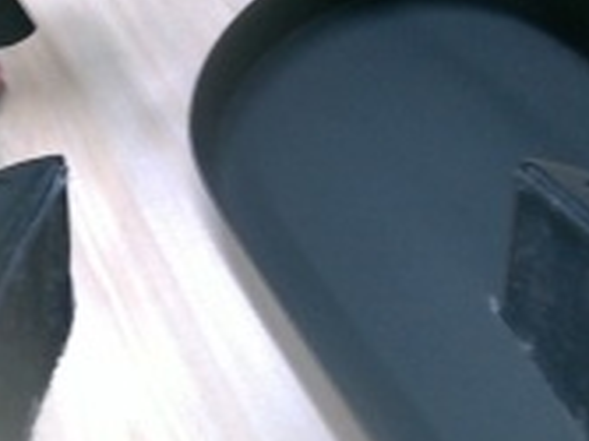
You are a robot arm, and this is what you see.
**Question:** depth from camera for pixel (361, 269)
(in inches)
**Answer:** about 10.6 inches

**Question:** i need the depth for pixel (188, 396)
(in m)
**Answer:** about 0.259 meters

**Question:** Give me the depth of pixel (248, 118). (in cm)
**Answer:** about 31.9 centimeters

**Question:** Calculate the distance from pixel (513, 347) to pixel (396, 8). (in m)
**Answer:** about 0.159 meters

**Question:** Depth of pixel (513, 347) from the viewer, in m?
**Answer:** about 0.244 meters

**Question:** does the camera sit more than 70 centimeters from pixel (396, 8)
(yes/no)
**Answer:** no

